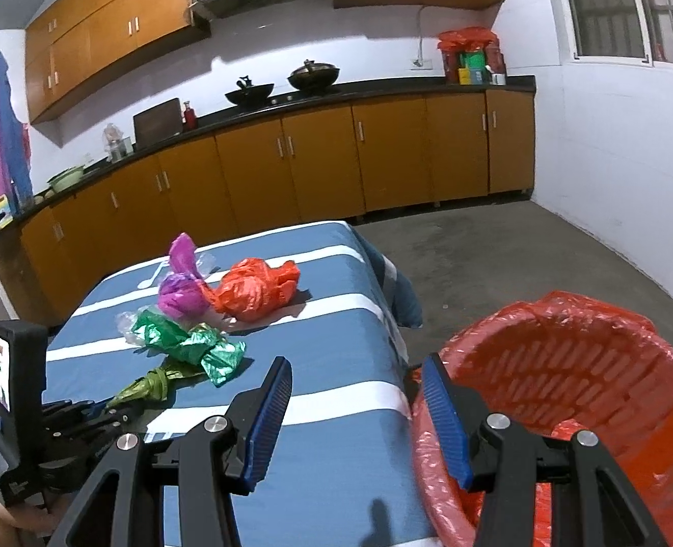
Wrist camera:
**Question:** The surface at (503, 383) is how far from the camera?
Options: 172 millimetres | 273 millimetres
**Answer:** 273 millimetres

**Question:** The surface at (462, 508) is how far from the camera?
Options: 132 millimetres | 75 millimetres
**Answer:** 132 millimetres

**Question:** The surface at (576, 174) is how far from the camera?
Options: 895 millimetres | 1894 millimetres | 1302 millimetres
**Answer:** 1302 millimetres

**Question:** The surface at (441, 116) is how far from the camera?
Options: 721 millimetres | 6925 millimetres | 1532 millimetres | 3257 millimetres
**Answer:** 1532 millimetres

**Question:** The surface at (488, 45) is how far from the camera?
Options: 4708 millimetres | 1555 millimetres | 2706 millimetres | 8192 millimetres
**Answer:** 1555 millimetres

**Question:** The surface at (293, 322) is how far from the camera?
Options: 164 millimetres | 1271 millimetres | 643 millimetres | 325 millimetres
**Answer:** 325 millimetres

